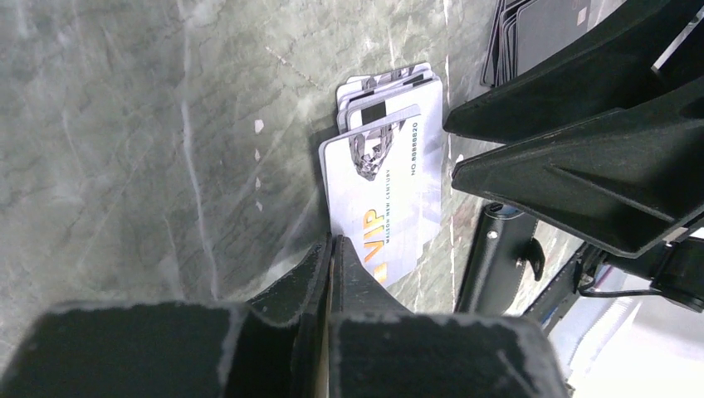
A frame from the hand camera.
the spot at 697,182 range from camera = 13 centimeters
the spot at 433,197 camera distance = 19 centimeters
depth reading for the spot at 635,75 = 15 centimeters
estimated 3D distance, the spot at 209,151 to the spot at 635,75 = 18 centimeters
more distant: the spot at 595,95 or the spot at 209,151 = the spot at 595,95
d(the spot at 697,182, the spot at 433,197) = 10 centimeters
